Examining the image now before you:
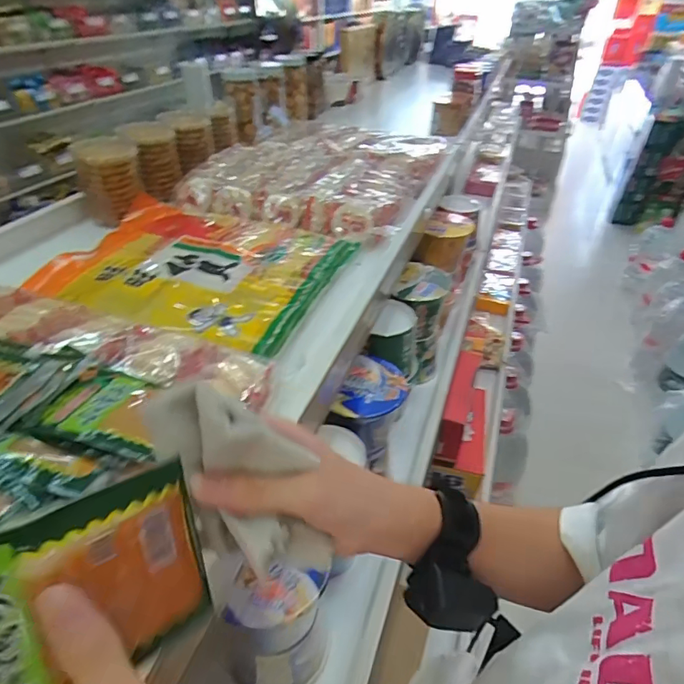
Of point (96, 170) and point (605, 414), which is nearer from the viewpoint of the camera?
point (96, 170)

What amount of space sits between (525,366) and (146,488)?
6.026 ft

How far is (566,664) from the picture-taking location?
280 mm

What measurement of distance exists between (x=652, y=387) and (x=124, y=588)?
2.434 m

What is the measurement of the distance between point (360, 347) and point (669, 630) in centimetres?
60.7

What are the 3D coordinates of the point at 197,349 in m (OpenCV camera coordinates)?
(-0.161, 0.009, 0.527)

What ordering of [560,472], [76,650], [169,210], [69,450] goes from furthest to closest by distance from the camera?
[560,472] > [169,210] > [69,450] > [76,650]

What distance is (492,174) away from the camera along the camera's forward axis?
1.879 m

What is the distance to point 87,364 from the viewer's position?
1.573 feet

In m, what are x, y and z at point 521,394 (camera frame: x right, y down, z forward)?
(0.658, 0.191, 1.737)

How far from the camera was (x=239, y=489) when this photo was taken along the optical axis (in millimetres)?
277

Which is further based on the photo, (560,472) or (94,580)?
(560,472)

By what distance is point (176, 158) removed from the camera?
3.371 feet

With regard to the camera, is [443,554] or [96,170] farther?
[96,170]

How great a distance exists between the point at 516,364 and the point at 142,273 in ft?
5.090

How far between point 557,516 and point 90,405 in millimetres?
420

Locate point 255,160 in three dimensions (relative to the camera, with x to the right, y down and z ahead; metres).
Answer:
(-0.188, -0.396, 1.030)

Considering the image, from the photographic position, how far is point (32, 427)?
405mm

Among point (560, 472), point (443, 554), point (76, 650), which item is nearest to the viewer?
point (76, 650)

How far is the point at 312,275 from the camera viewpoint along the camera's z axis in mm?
731

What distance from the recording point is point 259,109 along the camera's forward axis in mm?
1341

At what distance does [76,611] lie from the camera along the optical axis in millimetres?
211

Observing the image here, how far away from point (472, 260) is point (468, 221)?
7.22 inches
